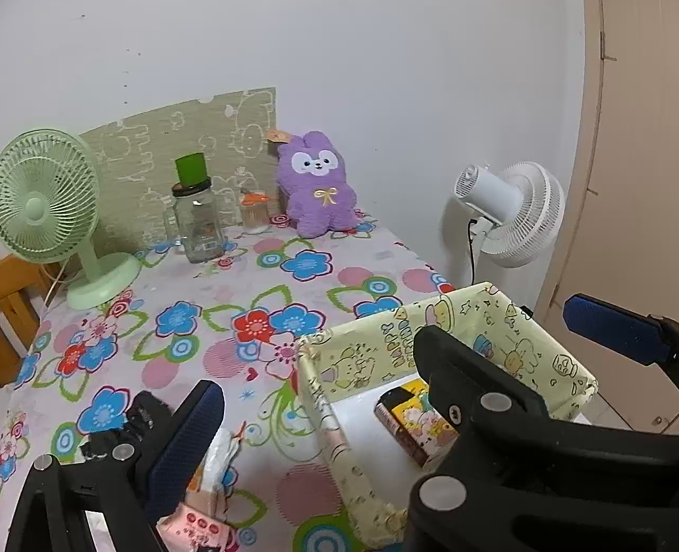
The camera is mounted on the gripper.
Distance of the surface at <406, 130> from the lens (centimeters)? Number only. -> 72.4
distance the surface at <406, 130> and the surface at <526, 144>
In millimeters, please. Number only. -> 464
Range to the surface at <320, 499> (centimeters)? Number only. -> 22.2
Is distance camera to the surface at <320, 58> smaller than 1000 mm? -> yes
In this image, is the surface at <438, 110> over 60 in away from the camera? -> no
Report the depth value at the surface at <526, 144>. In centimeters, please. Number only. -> 86.6
